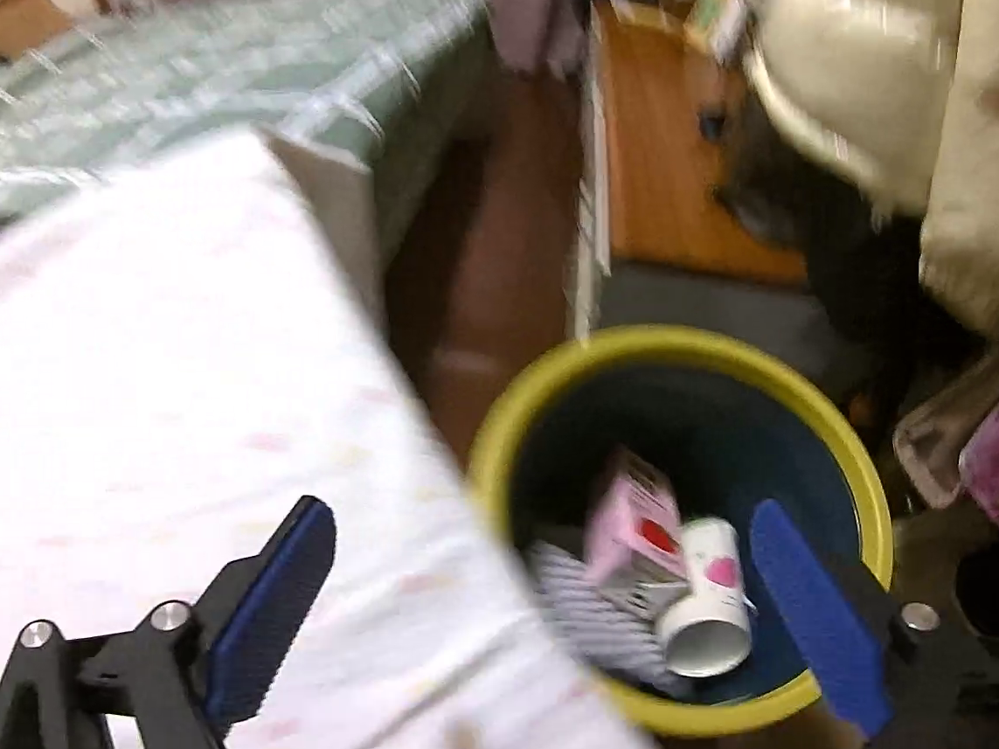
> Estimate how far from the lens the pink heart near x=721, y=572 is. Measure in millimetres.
301 millimetres
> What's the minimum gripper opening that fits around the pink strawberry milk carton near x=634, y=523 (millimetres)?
62 millimetres
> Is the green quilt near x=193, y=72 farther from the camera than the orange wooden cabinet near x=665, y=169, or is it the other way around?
the green quilt
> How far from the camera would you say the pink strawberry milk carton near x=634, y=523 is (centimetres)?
31.3 centimetres
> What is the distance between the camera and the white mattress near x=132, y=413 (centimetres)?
20.1 centimetres
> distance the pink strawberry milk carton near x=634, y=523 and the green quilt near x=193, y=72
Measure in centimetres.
143.3 centimetres
